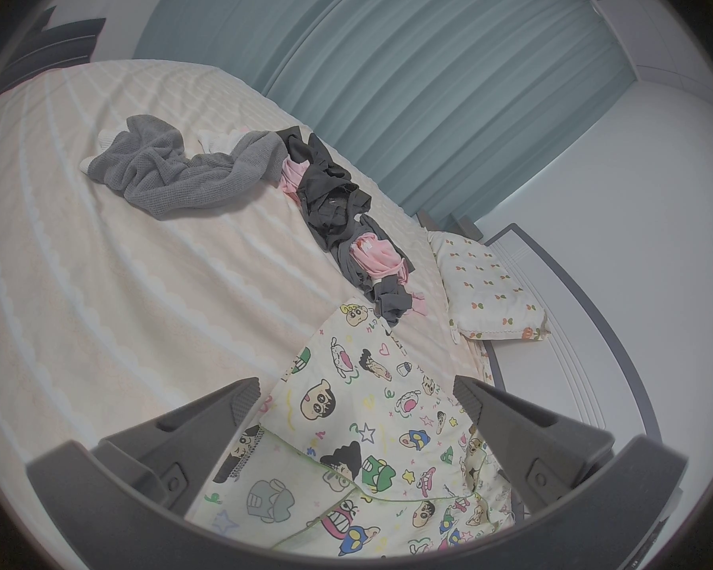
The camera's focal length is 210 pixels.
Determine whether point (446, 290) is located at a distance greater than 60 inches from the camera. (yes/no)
no
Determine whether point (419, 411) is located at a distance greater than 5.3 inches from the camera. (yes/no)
yes
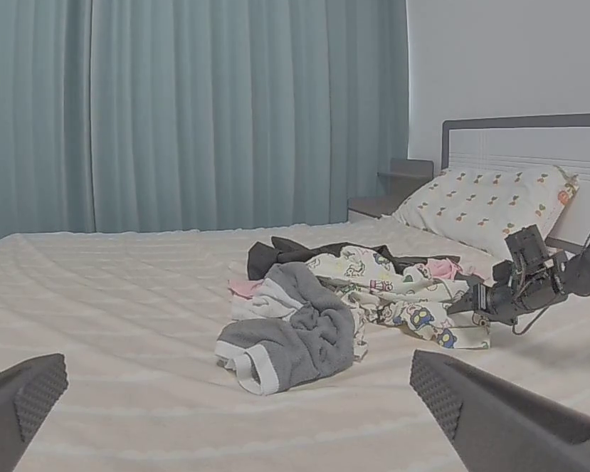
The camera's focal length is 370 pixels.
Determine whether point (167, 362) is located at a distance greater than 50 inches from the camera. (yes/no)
no
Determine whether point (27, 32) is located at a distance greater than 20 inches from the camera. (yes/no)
yes
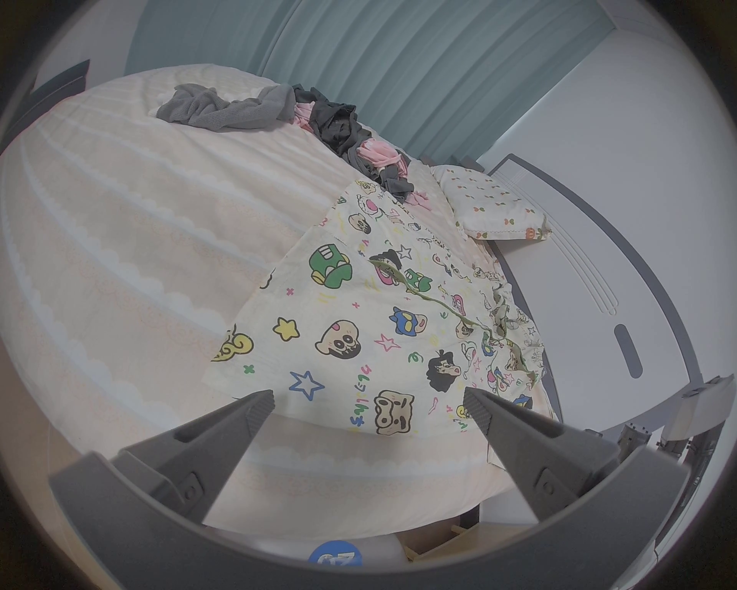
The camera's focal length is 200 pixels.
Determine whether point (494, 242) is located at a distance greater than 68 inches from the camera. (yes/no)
no
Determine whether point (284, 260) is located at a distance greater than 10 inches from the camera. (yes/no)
no
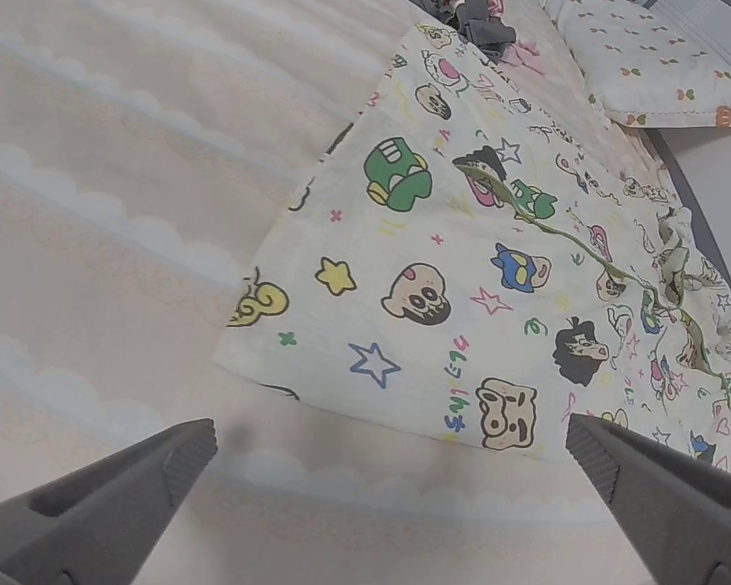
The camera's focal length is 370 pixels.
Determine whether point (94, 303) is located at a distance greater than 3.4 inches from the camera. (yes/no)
yes
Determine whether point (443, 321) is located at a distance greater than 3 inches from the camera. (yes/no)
yes
